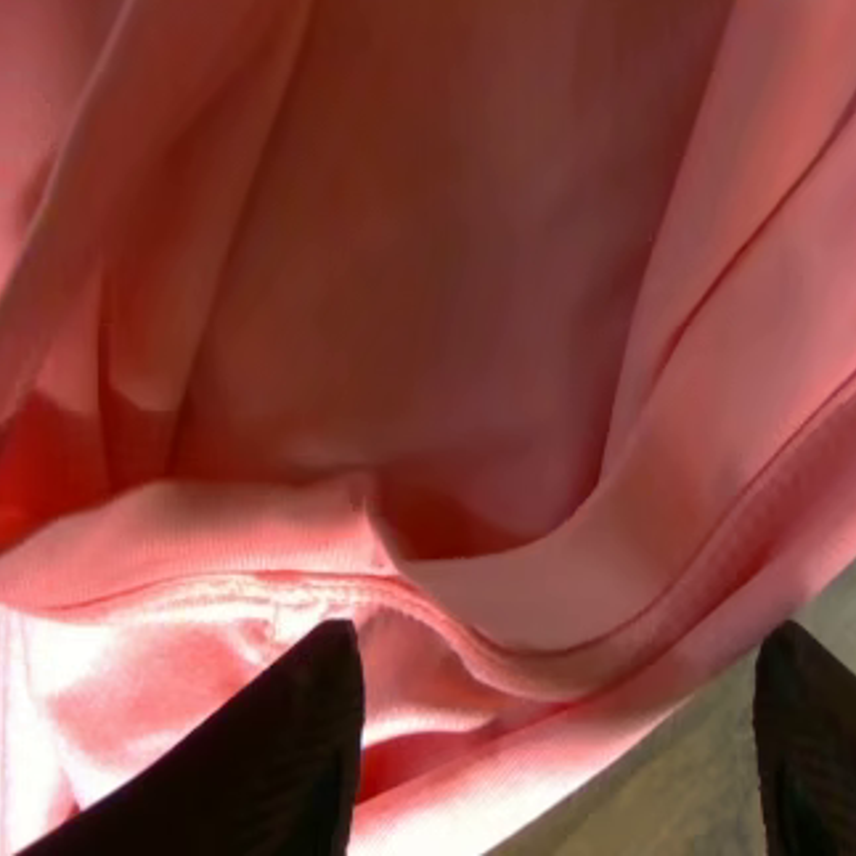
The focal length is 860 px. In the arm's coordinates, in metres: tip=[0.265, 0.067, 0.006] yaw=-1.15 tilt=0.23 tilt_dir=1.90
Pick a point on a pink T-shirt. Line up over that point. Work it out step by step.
Pink T-shirt: pixel (428, 268)
Going straight down, the gripper lands at: (572, 647)
Offset right in the picture ≈ -0.018 m
Offset up in the picture ≈ 0.042 m
Picture right, in the arm's axes = (cos(yaw), sin(yaw)) = (cos(-1.15), sin(-1.15)) = (0.408, -0.913)
Picture up, in the arm's axes = (-sin(yaw), cos(yaw)) = (0.913, 0.408)
Move = offset right · picture right + offset up · picture up = -0.018 · (0.408, -0.913) + 0.042 · (0.913, 0.408) = (0.031, 0.034) m
Target = tip + move = (0.265, 0.067) + (0.031, 0.034) = (0.296, 0.101) m
Distance to move = √(0.031² + 0.034²) = 0.046 m
Lined up before moving (within 0.02 m)? 0.046 ≥ 0.02, so no
